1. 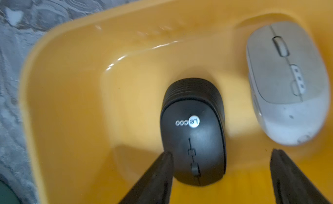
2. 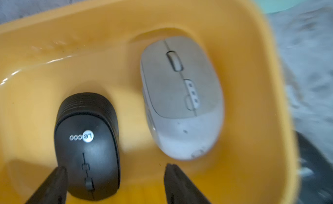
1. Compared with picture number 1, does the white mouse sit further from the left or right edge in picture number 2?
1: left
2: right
2
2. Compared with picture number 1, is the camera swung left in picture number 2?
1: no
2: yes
1
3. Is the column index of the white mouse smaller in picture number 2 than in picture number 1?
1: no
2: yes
2
